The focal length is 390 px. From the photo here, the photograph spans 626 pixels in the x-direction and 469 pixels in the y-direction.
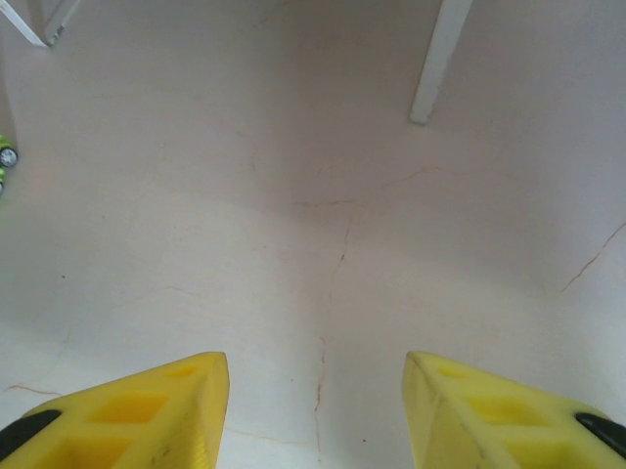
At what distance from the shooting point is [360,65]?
0.26 m

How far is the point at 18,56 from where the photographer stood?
0.940 feet

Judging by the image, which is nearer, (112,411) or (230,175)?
(112,411)

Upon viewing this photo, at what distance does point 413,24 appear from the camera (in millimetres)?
272

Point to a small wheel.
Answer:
(5, 161)

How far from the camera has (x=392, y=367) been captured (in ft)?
0.67

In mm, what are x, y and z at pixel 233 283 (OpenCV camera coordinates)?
(-45, 29, 223)

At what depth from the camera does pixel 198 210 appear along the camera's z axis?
0.24 m

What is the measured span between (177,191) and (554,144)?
23.8cm

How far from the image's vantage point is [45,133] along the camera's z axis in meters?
0.26

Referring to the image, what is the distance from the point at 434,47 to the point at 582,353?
0.17 metres

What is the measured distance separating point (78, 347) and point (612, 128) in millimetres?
347

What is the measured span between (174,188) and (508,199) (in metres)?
0.20

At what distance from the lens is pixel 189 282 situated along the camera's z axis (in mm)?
225

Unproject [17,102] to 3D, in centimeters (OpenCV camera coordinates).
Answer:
(-21.2, -9.5, 27.4)

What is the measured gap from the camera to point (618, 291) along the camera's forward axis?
208 mm

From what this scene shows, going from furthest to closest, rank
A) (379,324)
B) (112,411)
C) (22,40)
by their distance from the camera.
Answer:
(22,40), (379,324), (112,411)
